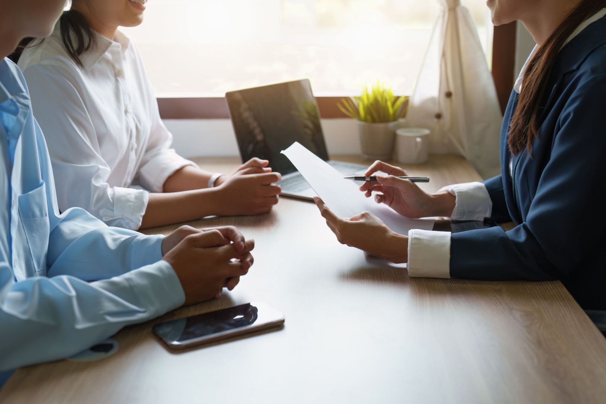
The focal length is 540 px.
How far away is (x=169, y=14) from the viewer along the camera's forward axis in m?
2.10

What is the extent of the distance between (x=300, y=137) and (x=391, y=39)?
648 millimetres

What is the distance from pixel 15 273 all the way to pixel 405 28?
66.1 inches

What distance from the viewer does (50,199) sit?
0.95m

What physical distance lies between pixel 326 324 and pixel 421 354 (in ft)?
0.47

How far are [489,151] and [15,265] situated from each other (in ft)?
4.99

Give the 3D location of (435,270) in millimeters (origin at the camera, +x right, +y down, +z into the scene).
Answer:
(224, 117, 920)

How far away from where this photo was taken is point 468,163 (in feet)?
5.88

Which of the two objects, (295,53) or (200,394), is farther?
(295,53)

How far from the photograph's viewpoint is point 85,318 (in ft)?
2.35

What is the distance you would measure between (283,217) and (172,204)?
0.85ft

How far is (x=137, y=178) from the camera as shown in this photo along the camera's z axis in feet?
5.33

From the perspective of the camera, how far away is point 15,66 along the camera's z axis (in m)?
0.91

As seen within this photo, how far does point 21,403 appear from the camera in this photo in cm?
61

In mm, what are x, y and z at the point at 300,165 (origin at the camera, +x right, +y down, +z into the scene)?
(-5, -81, 1213)

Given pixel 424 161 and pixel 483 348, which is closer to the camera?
pixel 483 348

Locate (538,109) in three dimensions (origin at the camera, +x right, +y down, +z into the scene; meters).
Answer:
(0.43, -0.17, 1.00)

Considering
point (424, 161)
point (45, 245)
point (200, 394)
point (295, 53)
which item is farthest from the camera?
point (295, 53)

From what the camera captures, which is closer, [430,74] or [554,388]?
[554,388]

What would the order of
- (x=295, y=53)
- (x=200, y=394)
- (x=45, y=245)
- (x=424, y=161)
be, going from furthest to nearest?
(x=295, y=53)
(x=424, y=161)
(x=45, y=245)
(x=200, y=394)

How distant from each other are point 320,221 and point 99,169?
503mm

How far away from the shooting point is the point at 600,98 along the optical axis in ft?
2.86

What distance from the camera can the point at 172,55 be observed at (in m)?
2.12
